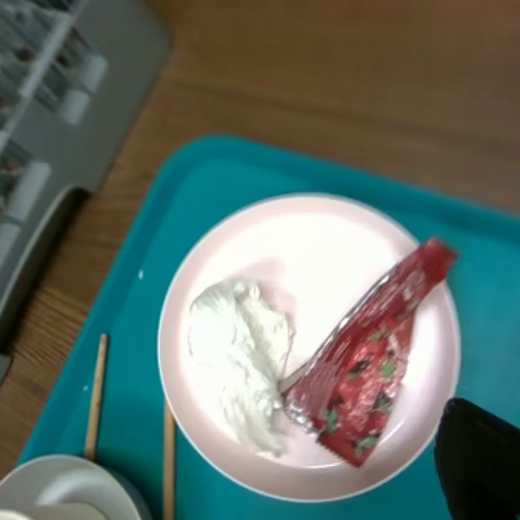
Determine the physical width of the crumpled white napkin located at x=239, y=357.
About 55 mm.
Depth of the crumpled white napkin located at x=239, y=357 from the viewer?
About 323 mm.
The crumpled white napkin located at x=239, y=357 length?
About 100 mm.
